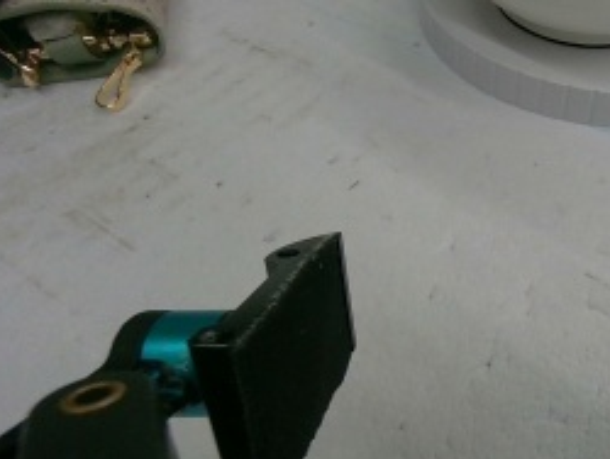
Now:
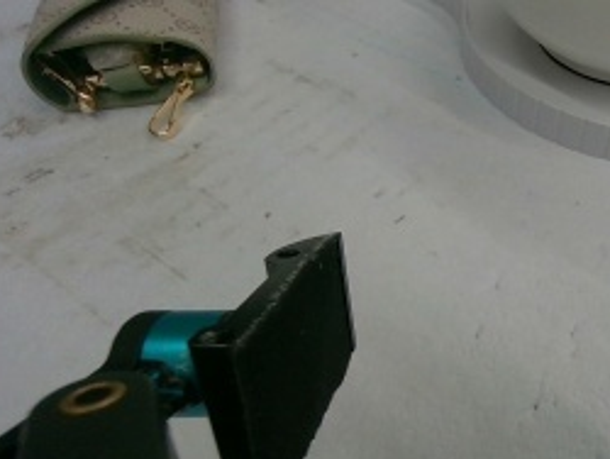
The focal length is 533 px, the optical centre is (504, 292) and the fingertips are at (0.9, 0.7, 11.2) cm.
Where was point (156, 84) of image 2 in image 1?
[102, 56]
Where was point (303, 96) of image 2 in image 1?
[257, 66]
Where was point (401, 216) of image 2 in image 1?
[355, 181]
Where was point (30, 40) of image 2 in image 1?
out of view
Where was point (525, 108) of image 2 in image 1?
[484, 72]
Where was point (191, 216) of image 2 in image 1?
[140, 187]
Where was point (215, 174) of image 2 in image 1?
[166, 145]
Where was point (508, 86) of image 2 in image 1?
[467, 50]
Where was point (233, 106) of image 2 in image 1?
[184, 77]
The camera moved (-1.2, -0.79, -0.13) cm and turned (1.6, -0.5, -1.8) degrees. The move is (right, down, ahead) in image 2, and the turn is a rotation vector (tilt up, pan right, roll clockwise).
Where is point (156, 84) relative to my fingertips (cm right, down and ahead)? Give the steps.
Match in image 1: (102, 56)
Lens distortion: small
Without the rotation = (102, 56) rotated by (-1.6, 0.5, 1.8) degrees = (121, 63)
Parallax in x = 121 - 156 = -35 px
Pixels from centre = 121 - 504 = -383 px
Depth = (focal length * move right - pixels from centre * move ahead) / parallax = (533 * (-1.2) - (-383) * (-0.13)) / (-35) = (-639.6 - 49.79) / (-35) = -689.39 / (-35) = 19.7 cm
Right of the camera: about -13.0 cm
Down from the camera: about -7.8 cm
Offset = (right, down, depth) - fingertips = (-13.0, -7.8, 19.7) - (0.9, 0.7, 11.2) = (-13.9, -8.5, 8.5) cm
If I closed now, would that point be between the fingertips? no
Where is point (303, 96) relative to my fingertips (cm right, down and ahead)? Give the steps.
Match in image 1: (257, 66)
Lens distortion: small
Without the rotation = (257, 66) rotated by (-1.6, 0.5, 1.8) degrees = (272, 77)
Parallax in x = 272 - 303 = -31 px
Pixels from centre = 272 - 504 = -232 px
Depth = (focal length * move right - pixels from centre * move ahead) / parallax = (533 * (-1.2) - (-232) * (-0.13)) / (-31) = (-639.6 - 30.16) / (-31) = -669.76 / (-31) = 21.6 cm
Right of the camera = (x - centre x) * depth / focal length = (303 - 504) * 21.6 / 533 = -8.1 cm
Down from the camera = (y - centre y) * depth / focal length = (96 - 292) * 21.6 / 533 = -7.9 cm
Offset = (right, down, depth) - fingertips = (-8.1, -7.9, 21.6) - (0.9, 0.7, 11.2) = (-9.0, -8.6, 10.4) cm
If I closed now, would that point be between the fingertips? no
